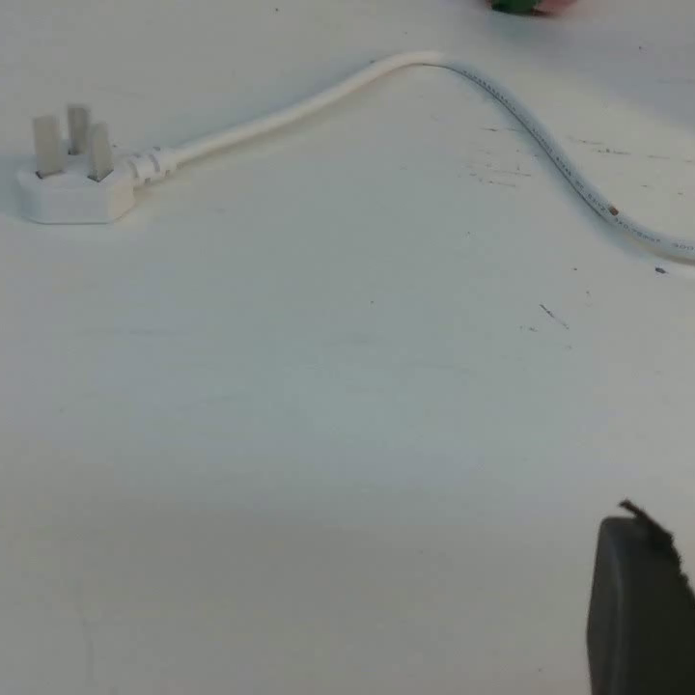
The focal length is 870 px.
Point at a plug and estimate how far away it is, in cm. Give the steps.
Pixel: (76, 191)
Endpoints: (75, 104), (75, 223)
Size in the image = 223 - 104 = 119 px
True size ≈ 4.0 cm
Depth = focal length · true size / size in the image = 870 · 4.0 / 119 = 29.2 cm
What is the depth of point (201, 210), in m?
0.299
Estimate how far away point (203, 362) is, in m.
0.251
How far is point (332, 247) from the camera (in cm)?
30.3
